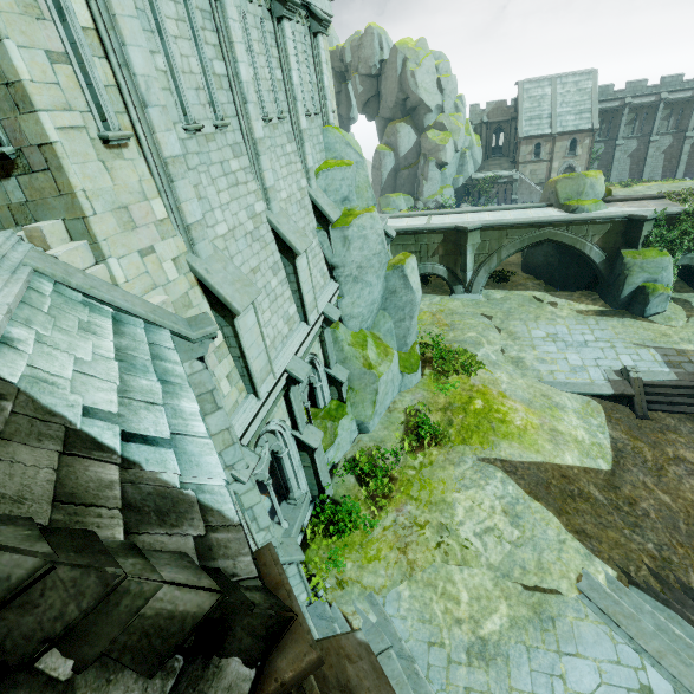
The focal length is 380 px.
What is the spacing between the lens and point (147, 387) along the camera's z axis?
373 cm

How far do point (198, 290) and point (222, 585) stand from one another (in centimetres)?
611

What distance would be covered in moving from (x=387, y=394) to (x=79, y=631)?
46.3 feet

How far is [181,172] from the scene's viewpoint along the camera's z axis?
6.68 meters

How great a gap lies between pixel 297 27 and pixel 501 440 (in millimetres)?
15438

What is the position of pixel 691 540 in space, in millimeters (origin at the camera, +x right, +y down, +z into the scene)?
(10799, 6080, 11881)

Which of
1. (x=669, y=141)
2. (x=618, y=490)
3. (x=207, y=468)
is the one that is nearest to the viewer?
(x=207, y=468)

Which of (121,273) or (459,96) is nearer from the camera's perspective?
(121,273)

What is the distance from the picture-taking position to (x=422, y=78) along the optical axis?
152 ft

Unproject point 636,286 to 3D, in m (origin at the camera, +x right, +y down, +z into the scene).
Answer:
(16.35, -3.41, 21.18)

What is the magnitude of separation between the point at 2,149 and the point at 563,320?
2392 centimetres

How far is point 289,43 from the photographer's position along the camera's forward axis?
10.6m

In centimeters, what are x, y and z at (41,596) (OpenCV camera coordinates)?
(-127, 104, 160)

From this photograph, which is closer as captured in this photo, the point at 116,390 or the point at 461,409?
the point at 116,390

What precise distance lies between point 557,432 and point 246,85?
15450 millimetres

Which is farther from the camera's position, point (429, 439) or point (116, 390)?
point (429, 439)

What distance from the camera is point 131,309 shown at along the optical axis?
5200mm

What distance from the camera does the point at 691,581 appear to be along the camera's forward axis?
10858 millimetres

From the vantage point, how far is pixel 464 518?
12.0 metres

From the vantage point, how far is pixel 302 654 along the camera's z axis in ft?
6.65

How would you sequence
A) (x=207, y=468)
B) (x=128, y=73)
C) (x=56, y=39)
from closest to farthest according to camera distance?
(x=207, y=468) → (x=56, y=39) → (x=128, y=73)

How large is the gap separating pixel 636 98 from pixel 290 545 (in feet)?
205

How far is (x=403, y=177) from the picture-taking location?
51.3m
